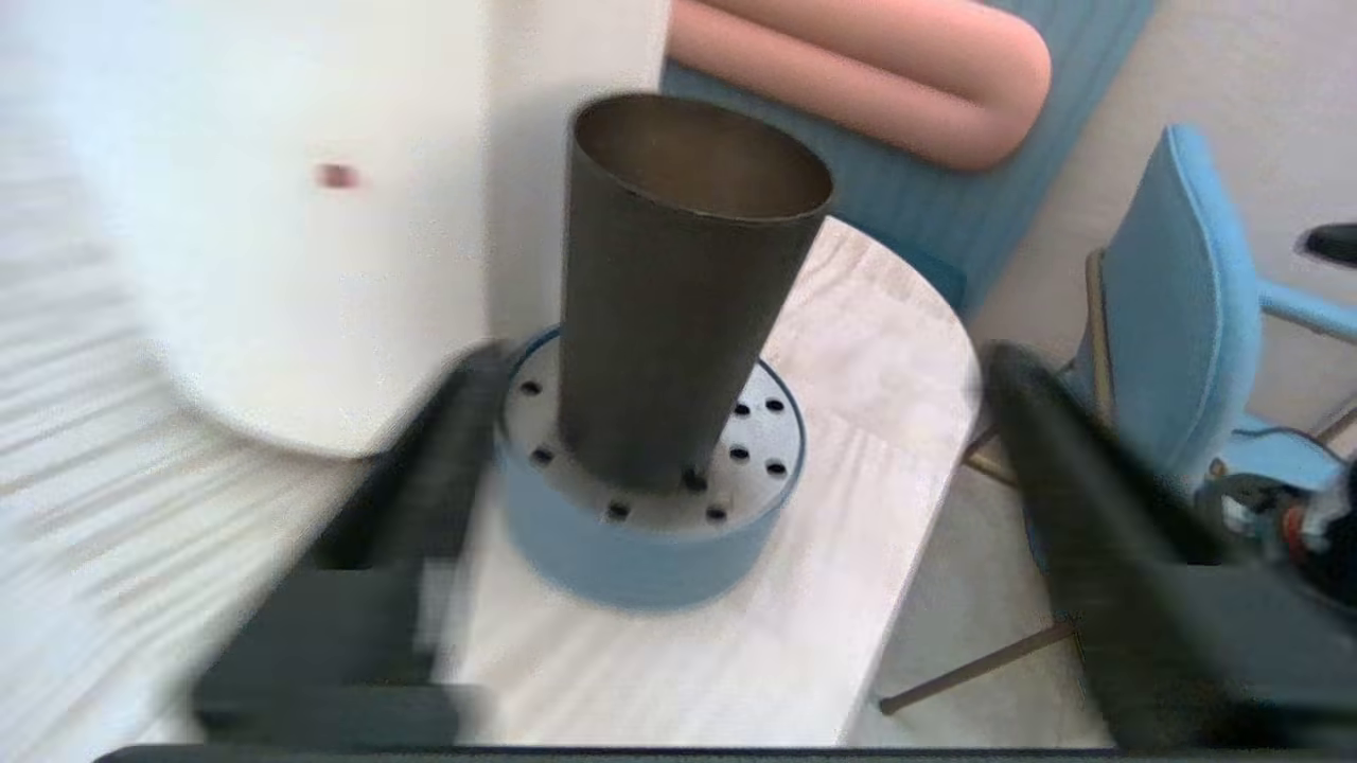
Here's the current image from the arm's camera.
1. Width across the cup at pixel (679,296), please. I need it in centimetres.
about 7 centimetres
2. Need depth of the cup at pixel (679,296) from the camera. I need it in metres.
about 0.19 metres
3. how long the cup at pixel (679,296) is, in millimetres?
about 131 millimetres
